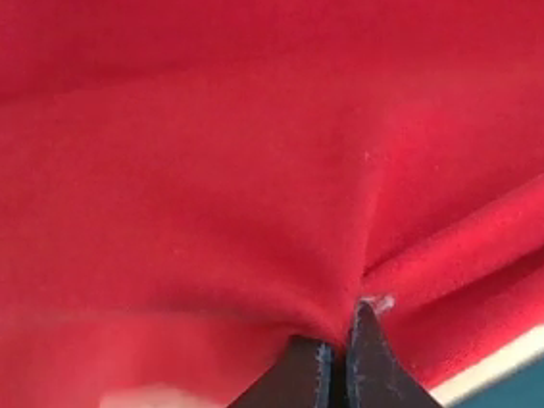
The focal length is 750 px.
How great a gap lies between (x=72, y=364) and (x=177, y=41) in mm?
127

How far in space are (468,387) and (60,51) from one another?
0.928ft

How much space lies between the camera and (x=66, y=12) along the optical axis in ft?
0.943

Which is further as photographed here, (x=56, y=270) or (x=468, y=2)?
(x=468, y=2)

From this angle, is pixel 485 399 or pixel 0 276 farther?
pixel 485 399

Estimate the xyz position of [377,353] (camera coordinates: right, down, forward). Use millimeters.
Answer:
(16, 23, 113)

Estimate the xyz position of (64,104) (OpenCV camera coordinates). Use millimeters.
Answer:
(-75, -36, 284)

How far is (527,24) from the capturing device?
0.288m

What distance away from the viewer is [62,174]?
0.268 meters

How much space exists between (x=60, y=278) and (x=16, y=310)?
0.064 ft

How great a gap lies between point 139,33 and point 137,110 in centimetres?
3.4

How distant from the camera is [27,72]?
28.7cm

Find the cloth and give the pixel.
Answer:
(197, 135)

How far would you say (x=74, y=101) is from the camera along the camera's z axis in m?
0.285

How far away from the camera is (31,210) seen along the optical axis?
0.264m

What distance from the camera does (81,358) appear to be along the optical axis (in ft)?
0.883

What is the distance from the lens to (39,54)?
0.287 meters
